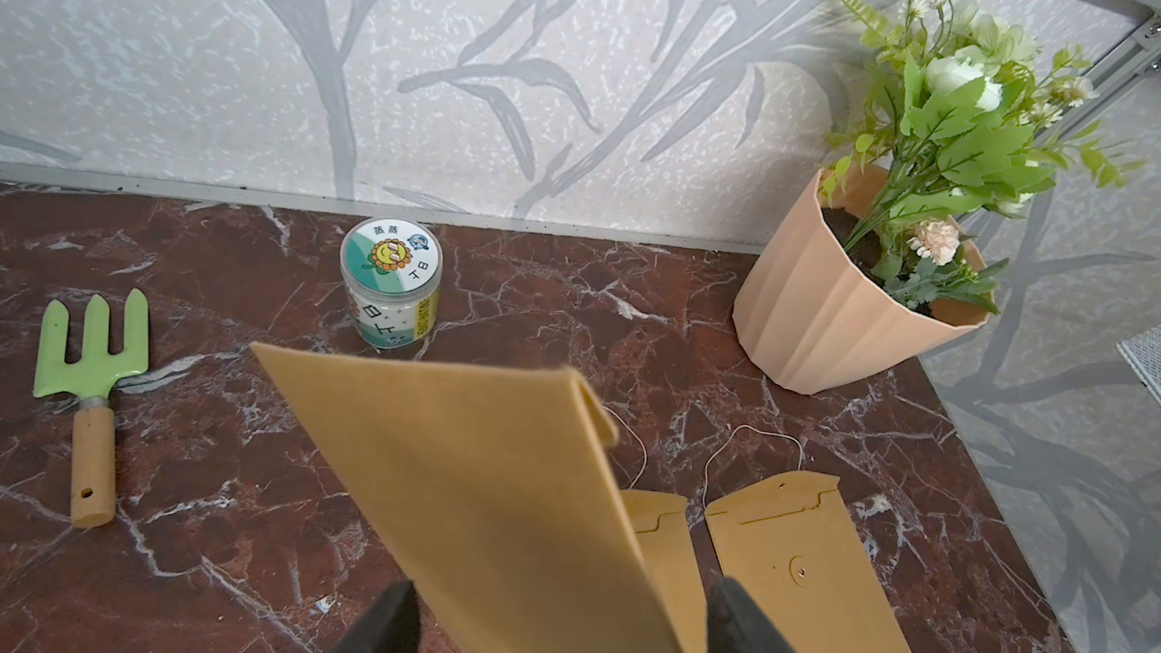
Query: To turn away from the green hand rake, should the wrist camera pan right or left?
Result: Right
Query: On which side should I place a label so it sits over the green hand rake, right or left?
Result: Left
